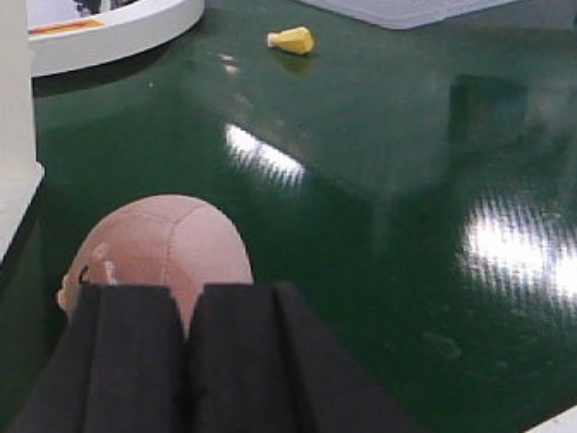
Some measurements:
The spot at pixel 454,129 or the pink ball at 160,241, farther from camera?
spot at pixel 454,129

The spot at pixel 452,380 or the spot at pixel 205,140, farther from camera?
spot at pixel 205,140

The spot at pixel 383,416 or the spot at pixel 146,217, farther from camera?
spot at pixel 146,217

